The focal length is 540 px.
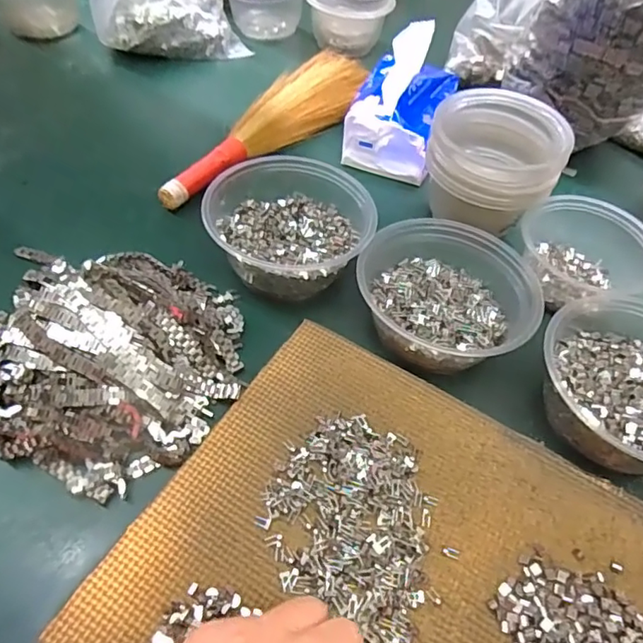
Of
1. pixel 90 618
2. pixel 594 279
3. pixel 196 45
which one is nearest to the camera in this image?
pixel 90 618

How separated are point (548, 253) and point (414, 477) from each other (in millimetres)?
261

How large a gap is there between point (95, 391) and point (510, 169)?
376 millimetres

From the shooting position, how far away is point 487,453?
0.375m

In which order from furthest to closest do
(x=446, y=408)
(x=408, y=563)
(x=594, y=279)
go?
(x=594, y=279)
(x=446, y=408)
(x=408, y=563)

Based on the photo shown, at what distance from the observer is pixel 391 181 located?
572 mm

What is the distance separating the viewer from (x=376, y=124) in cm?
53.9

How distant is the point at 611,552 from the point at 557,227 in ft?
1.008

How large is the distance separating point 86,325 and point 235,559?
0.562ft

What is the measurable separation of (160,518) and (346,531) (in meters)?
0.111

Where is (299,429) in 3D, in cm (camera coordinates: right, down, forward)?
(-1.5, 7.4, 37.0)

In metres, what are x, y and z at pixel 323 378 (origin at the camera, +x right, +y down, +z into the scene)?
(0.002, 0.042, 0.400)

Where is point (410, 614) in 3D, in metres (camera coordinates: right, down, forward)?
(0.049, 0.163, 0.304)

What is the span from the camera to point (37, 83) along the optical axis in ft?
1.998

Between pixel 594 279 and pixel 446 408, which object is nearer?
pixel 446 408

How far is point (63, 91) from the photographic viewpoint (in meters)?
0.608

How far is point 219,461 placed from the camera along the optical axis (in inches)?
13.83

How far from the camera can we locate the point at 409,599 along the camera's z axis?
0.308 meters

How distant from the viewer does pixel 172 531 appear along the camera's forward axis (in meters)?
0.320

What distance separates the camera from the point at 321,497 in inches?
13.35

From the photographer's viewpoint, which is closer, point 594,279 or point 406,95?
point 594,279

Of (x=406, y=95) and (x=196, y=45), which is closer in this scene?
(x=406, y=95)

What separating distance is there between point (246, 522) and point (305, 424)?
7.5 cm
